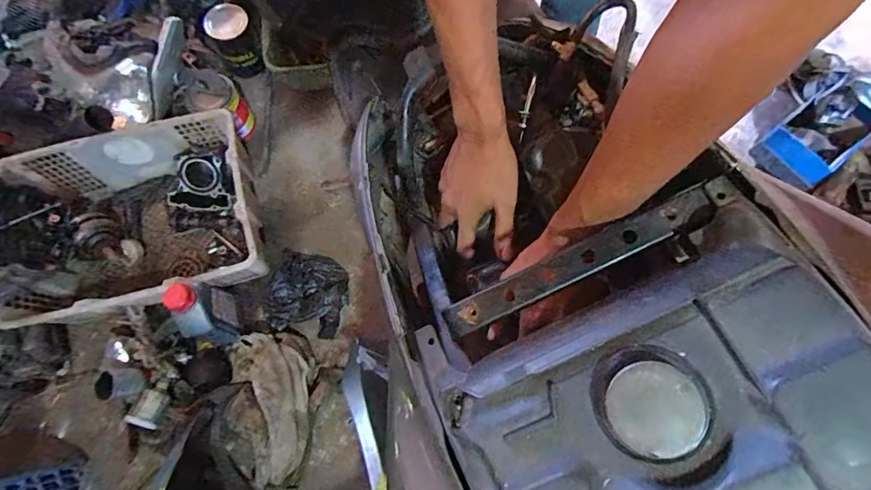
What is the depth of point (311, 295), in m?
0.926
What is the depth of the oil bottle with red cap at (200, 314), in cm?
86.3
